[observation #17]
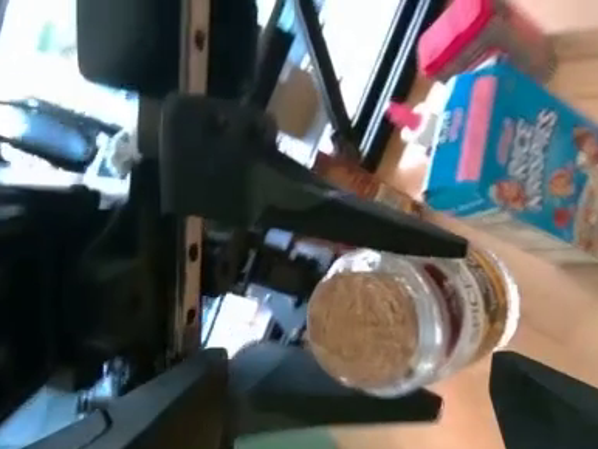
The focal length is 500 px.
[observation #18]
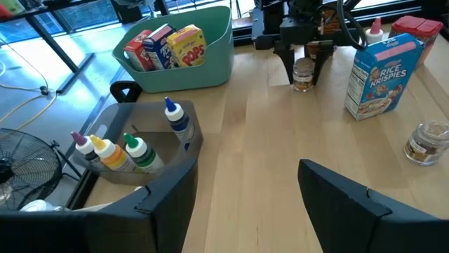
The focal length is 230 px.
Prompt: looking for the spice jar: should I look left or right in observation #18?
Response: right

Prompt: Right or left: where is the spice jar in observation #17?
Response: right

